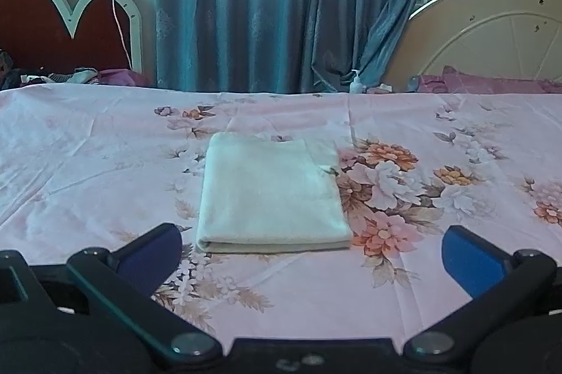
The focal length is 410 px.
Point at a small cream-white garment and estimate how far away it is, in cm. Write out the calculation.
Location: (270, 198)
Edge pixels: (202, 191), (339, 196)
Size in pixels = √((339 - 202)² + (196 - 191)²) = 137 px
Actual size ≈ 18.0 cm
Depth = focal length × actual size / size in pixels = 410 × 18.0 / 137 = 53.9 cm
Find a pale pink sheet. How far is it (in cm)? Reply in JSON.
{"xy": [52, 171], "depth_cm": 56.3}
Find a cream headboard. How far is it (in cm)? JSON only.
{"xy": [509, 26], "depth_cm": 203.3}
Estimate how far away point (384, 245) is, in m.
0.48
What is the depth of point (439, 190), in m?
0.60
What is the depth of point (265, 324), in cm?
35.4
